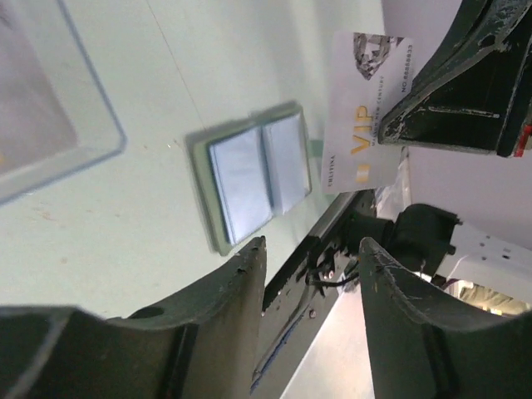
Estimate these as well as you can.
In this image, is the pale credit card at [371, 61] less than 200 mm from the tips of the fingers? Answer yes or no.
Yes.
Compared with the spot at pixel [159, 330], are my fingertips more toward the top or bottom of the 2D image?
Top.
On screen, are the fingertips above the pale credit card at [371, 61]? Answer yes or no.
No.
